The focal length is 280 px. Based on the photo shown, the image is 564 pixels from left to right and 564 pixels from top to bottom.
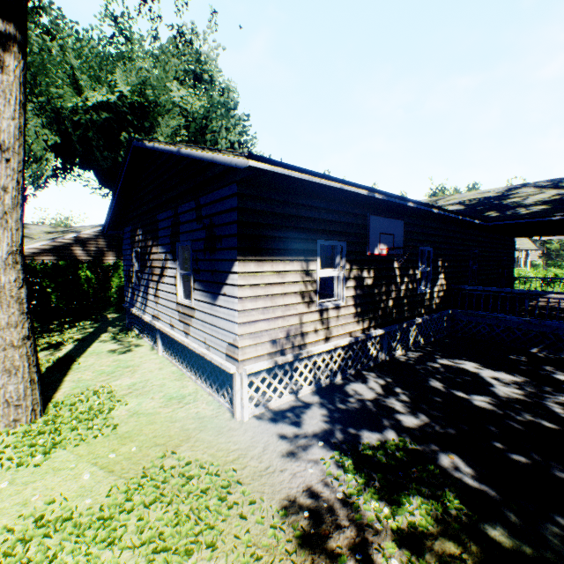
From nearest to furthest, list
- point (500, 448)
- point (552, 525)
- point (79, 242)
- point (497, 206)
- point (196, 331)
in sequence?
point (552, 525) → point (500, 448) → point (196, 331) → point (497, 206) → point (79, 242)

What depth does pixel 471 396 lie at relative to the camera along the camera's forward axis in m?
6.46

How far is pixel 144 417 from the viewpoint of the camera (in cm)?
558

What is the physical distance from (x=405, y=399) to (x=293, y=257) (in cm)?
403

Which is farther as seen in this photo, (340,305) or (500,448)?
(340,305)

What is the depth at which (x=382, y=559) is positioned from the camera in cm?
291

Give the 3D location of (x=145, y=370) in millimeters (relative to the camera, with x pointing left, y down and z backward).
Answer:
(3834, 2494, -7941)

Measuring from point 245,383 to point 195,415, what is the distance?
1.29 meters

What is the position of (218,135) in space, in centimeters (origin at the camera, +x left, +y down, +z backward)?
(581, -1352, -2598)

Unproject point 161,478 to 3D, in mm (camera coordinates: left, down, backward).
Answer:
(1718, 2800, -4027)

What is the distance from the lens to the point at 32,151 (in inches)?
872

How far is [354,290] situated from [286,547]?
545 centimetres

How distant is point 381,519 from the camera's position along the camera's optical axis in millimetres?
3322

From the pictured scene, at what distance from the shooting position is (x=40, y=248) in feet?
59.2

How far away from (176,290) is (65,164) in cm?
2971

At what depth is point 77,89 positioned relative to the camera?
752 inches

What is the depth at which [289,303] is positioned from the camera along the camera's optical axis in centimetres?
600

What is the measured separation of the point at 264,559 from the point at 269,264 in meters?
4.18

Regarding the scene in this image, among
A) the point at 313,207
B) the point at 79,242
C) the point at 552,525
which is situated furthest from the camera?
the point at 79,242

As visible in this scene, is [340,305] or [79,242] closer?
[340,305]

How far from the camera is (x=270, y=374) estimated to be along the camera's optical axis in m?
5.90

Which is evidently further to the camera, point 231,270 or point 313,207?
point 313,207

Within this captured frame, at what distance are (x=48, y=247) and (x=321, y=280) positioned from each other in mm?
17858
